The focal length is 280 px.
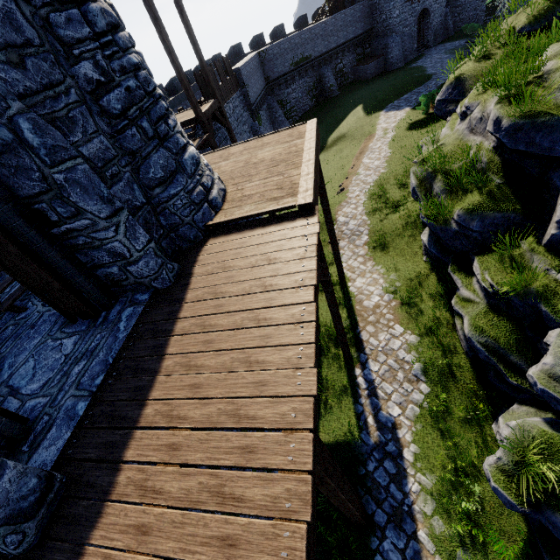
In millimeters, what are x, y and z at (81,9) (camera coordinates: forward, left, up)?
(4211, 2981, 4073)

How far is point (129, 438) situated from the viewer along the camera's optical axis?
3.14m

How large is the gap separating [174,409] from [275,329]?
1483 millimetres

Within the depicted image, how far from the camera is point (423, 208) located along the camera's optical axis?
9.31m

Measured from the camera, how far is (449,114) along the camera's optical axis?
11531 mm

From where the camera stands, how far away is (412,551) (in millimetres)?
5867

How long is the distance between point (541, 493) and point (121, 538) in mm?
6014

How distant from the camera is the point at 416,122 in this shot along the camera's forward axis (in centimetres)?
1986

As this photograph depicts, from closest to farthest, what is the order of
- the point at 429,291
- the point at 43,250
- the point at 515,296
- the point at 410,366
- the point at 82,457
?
1. the point at 82,457
2. the point at 43,250
3. the point at 515,296
4. the point at 410,366
5. the point at 429,291

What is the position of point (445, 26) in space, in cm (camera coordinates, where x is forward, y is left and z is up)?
(3562, -2110, 3223)

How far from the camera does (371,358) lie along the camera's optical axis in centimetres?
887

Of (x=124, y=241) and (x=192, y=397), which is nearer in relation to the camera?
(x=192, y=397)

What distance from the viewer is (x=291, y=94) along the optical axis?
30.9 meters

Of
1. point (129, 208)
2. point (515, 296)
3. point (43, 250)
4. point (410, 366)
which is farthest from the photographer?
point (410, 366)

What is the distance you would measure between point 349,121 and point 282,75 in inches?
368

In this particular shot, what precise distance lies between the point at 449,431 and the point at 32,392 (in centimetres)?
871

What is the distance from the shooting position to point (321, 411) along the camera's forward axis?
845cm

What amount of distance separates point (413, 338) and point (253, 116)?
22.5m

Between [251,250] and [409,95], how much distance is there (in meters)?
27.4

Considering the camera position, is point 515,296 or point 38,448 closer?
point 38,448

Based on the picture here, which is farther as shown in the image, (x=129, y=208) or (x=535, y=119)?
(x=535, y=119)

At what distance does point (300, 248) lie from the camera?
463 centimetres

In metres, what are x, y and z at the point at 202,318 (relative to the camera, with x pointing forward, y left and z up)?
(4.16, 1.15, -0.58)
